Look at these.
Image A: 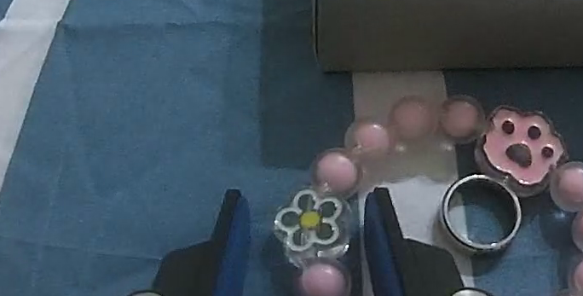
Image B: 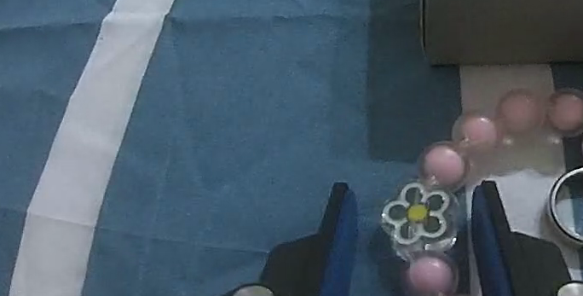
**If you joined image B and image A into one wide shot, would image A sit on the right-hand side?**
Yes

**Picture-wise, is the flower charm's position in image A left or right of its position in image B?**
Left

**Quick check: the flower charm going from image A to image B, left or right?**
Right

